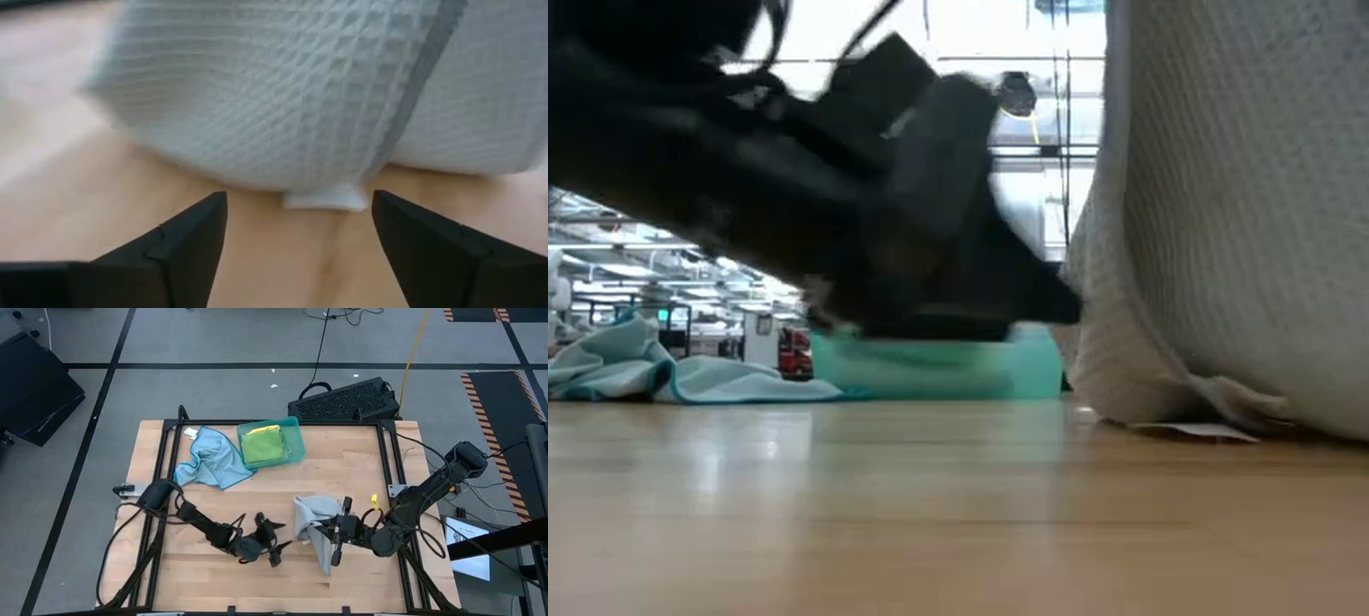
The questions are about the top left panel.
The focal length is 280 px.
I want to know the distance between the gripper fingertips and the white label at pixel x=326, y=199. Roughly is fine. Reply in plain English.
I'd put it at 0.06 m.
